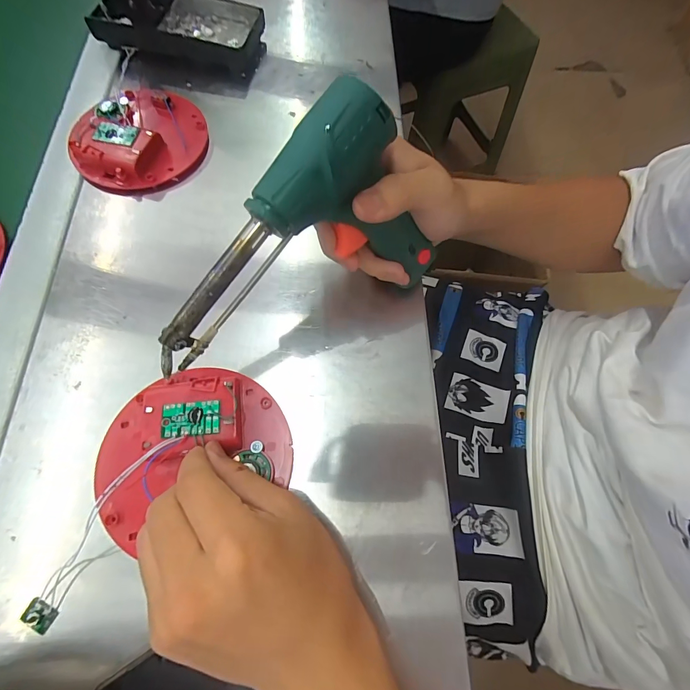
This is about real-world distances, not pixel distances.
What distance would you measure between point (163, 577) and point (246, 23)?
0.532m

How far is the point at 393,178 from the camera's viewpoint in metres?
0.212

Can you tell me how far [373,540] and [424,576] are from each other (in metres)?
0.045

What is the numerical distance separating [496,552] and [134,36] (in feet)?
2.061

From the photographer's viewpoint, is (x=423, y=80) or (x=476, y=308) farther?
(x=423, y=80)

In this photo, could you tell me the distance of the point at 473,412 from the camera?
390 millimetres

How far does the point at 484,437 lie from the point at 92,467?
1.116 ft

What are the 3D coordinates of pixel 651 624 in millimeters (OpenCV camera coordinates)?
(236, 214, 277)

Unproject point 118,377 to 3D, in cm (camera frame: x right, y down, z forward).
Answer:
(-16.3, 2.3, 25.9)

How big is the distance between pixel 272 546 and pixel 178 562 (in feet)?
0.129

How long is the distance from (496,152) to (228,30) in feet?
3.255

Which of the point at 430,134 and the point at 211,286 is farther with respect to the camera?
the point at 430,134

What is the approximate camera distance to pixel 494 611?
0.316 meters

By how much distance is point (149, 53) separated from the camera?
1.286 ft

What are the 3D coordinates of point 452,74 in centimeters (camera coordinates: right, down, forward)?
(28.3, -71.3, 95.1)

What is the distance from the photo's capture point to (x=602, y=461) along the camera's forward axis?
0.296 metres

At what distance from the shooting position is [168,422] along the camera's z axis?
0.748 feet

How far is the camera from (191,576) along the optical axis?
0.146 m

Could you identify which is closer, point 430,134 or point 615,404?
point 615,404

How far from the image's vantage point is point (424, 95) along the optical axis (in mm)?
1026

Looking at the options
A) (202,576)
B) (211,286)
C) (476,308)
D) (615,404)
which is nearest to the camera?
(202,576)

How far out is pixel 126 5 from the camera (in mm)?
378

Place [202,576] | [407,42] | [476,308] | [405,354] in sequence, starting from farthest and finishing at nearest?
[407,42]
[476,308]
[405,354]
[202,576]
